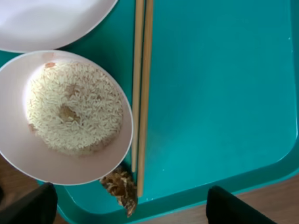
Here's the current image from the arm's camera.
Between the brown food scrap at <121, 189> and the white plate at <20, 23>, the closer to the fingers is the brown food scrap.
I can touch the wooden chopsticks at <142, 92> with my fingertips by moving 0.010m right, 0.004m up and 0.127m forward.
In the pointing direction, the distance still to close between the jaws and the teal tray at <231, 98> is 0.132m.
